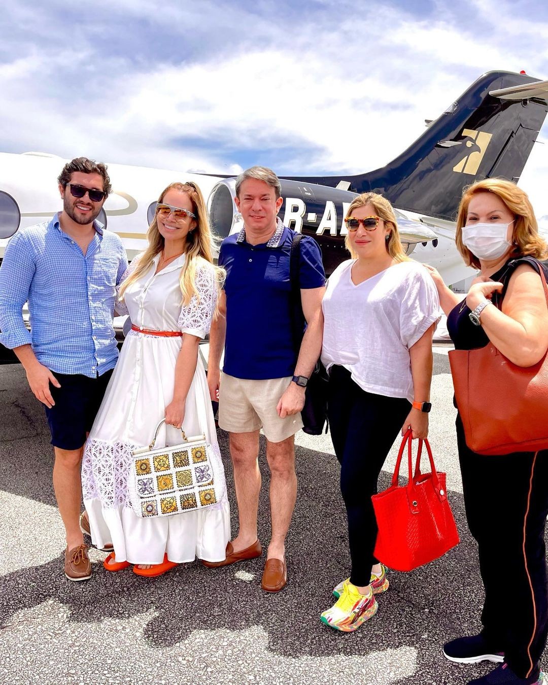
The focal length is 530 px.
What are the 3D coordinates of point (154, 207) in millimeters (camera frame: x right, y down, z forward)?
(-1385, -1561, 6094)

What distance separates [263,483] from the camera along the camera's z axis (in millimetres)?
3982

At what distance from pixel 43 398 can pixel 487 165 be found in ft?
29.1

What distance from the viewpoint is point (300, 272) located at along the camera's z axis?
2555 mm

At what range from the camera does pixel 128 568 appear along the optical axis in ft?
9.08

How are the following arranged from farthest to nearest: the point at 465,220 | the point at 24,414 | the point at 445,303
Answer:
the point at 24,414
the point at 445,303
the point at 465,220

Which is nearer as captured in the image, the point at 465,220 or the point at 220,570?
the point at 465,220

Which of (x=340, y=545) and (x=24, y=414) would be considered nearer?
(x=340, y=545)

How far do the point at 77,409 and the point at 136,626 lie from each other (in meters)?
1.03

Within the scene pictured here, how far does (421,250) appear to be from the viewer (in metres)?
8.20

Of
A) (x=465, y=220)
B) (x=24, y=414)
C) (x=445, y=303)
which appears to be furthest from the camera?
(x=24, y=414)

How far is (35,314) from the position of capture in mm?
2539

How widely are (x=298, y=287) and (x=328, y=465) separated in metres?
2.22

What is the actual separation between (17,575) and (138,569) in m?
0.62

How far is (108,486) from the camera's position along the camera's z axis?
8.50ft

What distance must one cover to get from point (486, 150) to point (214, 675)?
30.3 ft

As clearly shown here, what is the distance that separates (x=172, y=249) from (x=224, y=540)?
4.95 ft

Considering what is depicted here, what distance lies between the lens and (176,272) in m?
2.57

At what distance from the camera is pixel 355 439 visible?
2285mm

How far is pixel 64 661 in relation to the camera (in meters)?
2.09

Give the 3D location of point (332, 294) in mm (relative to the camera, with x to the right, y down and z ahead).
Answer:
(271, -224, 2430)

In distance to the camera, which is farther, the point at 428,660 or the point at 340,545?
the point at 340,545

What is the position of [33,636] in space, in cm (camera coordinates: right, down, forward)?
(-102, 125, 223)
